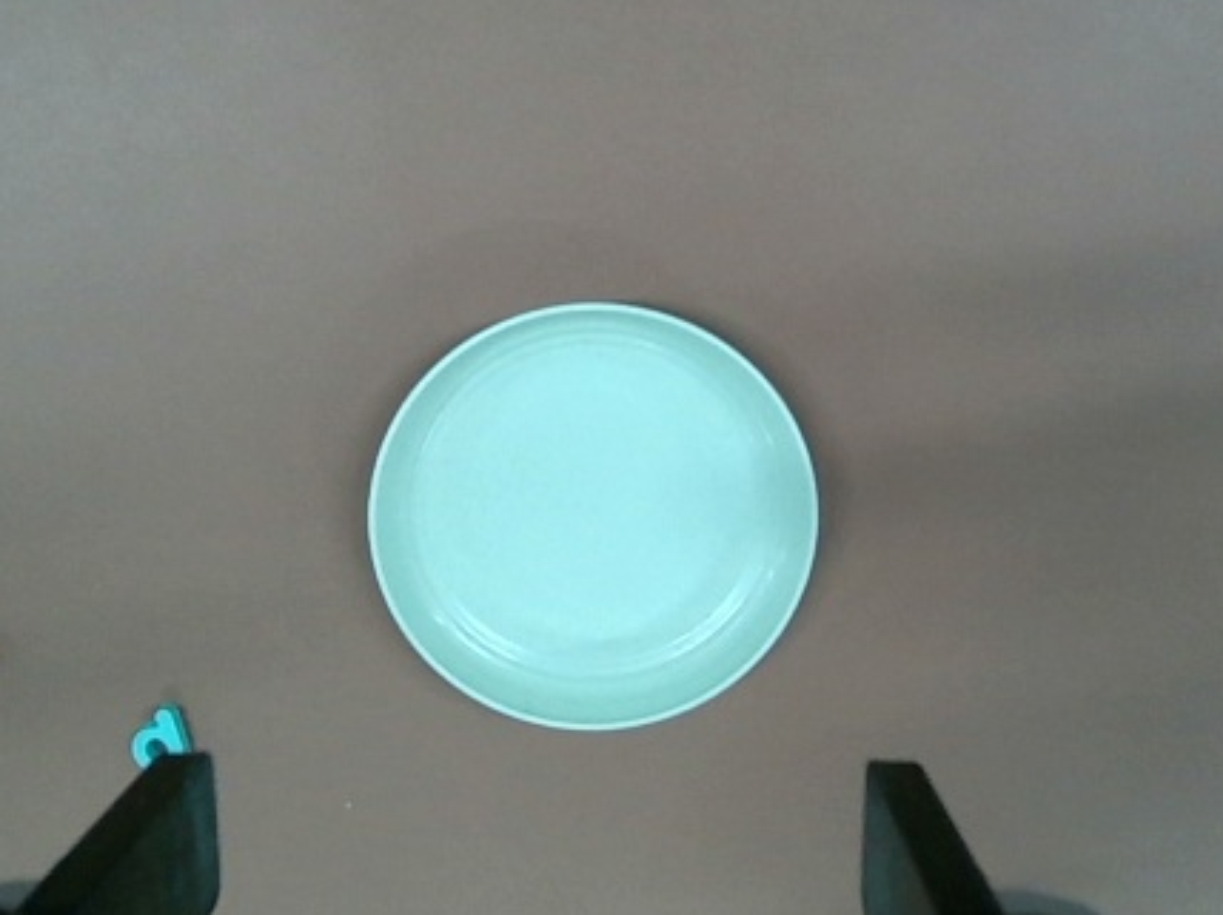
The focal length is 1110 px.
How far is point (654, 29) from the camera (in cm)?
46.7
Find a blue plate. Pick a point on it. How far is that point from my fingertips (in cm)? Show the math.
Where the fingertips would meet: pixel (550, 785), depth ≈ 16.4 cm
Blue plate: pixel (594, 494), depth ≈ 50.6 cm
Forward = object depth - fingertip depth = 50.6 - 16.4 = 34.2 cm
Right of the fingertips ≈ -0.2 cm
Down from the fingertips ≈ -0.9 cm
Distance = √(forward² + right² + down²) = √(34.2² + (-0.2)² + (-0.9)²) = 34.2 cm
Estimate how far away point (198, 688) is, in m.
0.528
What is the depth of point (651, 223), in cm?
48.4
